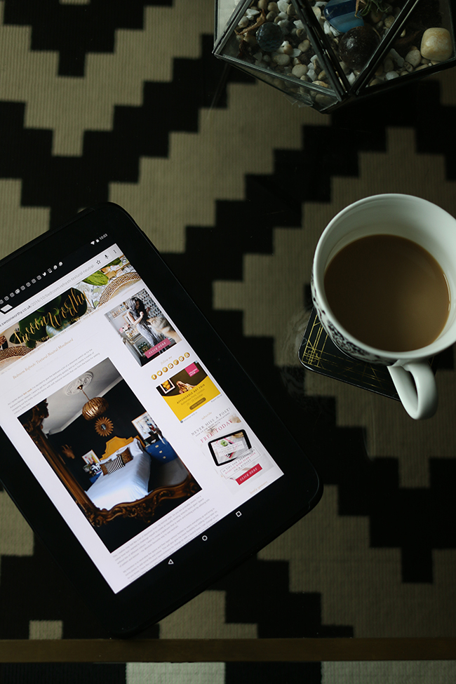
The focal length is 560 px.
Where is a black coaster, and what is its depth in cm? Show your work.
Position in the image: (341, 363)
Opposite edges: (302, 337), (398, 398)
Span in the image = sqrt((398 - 302)**2 + (398 - 337)**2) = 114 px
True span ~ 6.9 cm
Distance from the camera = focal length * true span / span in the image = 560 * 6.9 / 114 = 33.9 cm
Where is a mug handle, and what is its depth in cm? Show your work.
Position in the image: (417, 389)
Opposite edges: (405, 363), (428, 417)
Span in the image = sqrt((428 - 405)**2 + (417 - 363)**2) = 59 px
True span ~ 2.8 cm
Distance from the camera = focal length * true span / span in the image = 560 * 2.8 / 59 = 26.6 cm
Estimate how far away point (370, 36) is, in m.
0.284
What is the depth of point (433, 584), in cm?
32.7
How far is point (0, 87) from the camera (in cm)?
35.4
